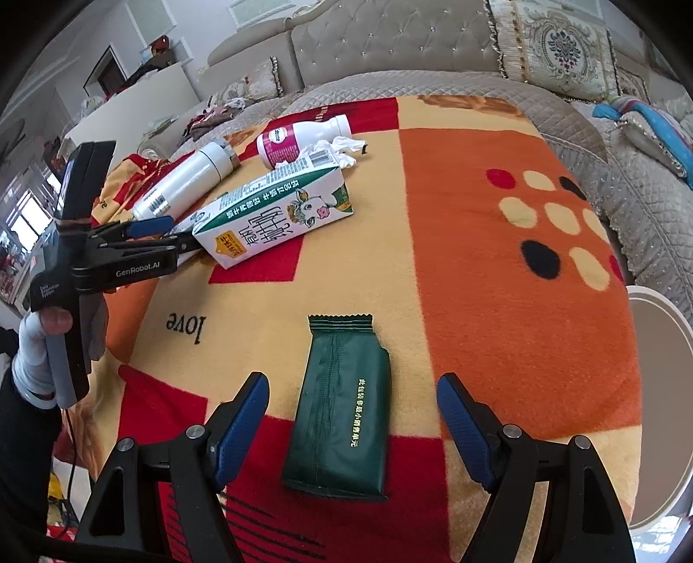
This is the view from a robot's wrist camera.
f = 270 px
Operator: How far does the point at x=209, y=463 lie from the point of view of this shot?
A) 3.9 cm
B) 6.3 cm
C) 2.4 cm
D) 10.2 cm
Robot: B
Operator: From this vantage point, how far off is the point at x=442, y=328?
A) 6.5 cm
B) 13.6 cm
Robot: B
Operator: Looking at this photo, what's the depth of the point at x=575, y=263?
A) 28.8 cm
B) 19.3 cm
C) 13.0 cm
D) 8.7 cm
Robot: C
